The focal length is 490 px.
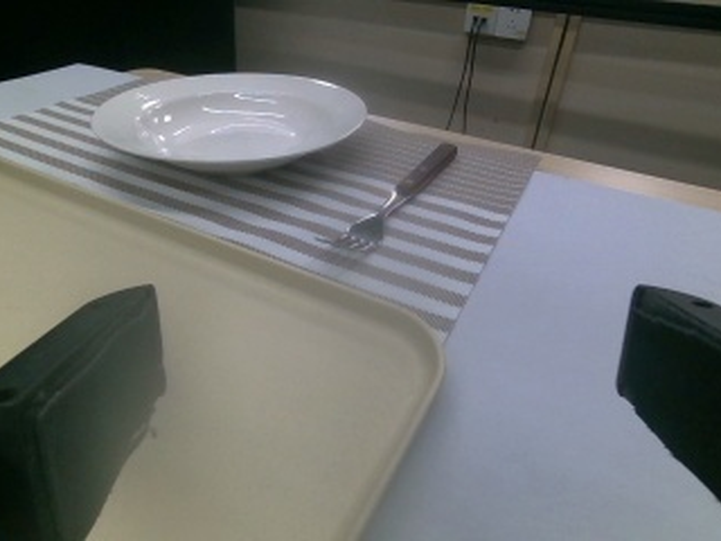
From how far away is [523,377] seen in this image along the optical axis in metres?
0.215

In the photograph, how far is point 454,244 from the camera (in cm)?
30.3

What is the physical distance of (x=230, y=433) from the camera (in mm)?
180

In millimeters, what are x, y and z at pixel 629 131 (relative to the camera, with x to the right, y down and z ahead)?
(737, -380, 1356)

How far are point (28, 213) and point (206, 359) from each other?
18.7 centimetres

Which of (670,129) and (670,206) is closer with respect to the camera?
(670,206)

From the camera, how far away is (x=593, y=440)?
19.0cm

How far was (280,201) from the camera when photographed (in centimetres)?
33.6

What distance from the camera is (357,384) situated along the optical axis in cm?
20.3

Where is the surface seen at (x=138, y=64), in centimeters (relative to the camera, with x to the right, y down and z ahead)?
(-48.5, -45.0, 104.8)

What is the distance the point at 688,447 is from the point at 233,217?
0.284 metres

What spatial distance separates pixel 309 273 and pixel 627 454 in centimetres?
15.6

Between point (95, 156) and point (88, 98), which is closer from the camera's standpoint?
point (95, 156)

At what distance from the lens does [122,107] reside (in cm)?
39.1

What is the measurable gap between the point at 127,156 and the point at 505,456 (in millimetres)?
355

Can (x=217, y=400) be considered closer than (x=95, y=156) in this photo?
Yes

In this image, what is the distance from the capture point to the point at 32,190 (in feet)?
1.064

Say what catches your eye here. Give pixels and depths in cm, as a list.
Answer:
- beige tray [5, 260]: 26.1 cm
- white plate [228, 116]: 44.2 cm
- fork [393, 199]: 34.4 cm
